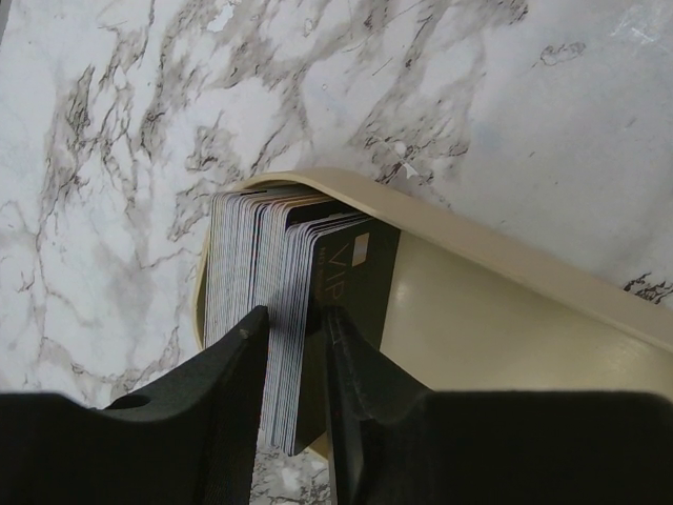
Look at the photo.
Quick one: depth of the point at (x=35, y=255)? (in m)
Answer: About 0.302 m
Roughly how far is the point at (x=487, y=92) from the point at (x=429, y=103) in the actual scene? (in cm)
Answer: About 2.0 cm
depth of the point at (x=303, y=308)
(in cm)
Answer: About 13.9 cm
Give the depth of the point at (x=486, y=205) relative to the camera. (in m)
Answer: About 0.170 m
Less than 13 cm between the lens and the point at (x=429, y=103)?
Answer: No
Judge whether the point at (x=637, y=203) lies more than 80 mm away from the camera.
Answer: Yes
